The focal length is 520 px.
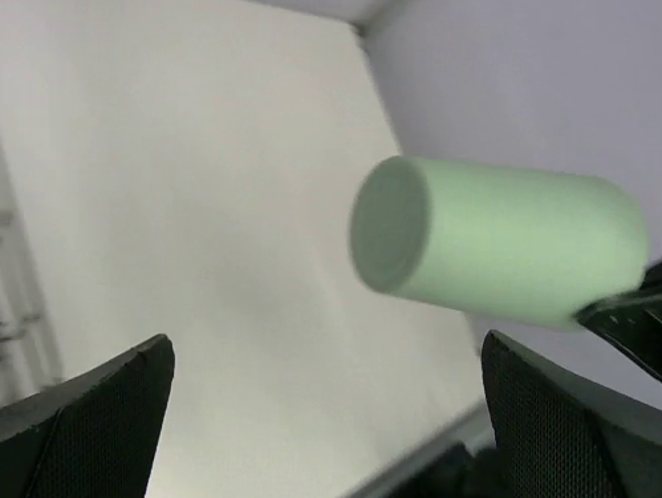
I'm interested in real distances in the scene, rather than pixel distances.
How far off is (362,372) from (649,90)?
537mm

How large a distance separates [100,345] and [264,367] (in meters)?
0.189

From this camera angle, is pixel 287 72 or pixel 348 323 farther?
pixel 287 72

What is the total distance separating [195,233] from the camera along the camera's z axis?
60.2 centimetres

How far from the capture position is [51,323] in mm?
467

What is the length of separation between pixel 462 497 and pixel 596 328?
0.427 m

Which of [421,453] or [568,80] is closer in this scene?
[421,453]

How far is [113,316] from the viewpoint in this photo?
50.7cm

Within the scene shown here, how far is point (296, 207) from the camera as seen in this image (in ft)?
2.377

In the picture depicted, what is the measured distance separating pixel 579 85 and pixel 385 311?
429 millimetres

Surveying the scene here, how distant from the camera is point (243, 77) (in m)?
0.741

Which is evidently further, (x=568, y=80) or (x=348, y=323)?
(x=568, y=80)

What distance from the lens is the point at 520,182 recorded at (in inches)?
9.63

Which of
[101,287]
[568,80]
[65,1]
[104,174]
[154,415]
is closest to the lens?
[154,415]

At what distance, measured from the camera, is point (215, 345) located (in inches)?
22.43

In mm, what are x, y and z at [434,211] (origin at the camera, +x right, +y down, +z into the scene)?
(44, -16, 222)

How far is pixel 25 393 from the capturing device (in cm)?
43.5

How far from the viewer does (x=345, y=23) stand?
964 millimetres

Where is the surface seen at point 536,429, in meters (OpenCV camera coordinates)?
(0.043, 0.038, 0.107)

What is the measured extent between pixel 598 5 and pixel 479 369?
0.576m

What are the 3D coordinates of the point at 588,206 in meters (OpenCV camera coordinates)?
(0.121, -0.020, 0.245)

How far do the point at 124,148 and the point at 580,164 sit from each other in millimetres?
629

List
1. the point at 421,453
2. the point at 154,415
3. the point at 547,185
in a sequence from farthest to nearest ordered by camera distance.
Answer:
the point at 421,453, the point at 547,185, the point at 154,415
